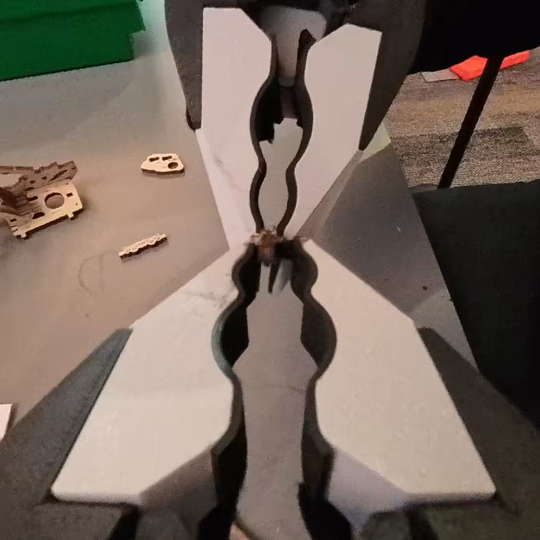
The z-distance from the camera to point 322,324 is 98 mm.
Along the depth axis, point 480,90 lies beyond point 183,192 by 560 mm.
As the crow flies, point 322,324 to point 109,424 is 49 mm.
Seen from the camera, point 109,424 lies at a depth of 72 mm.
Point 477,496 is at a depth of 61 mm.
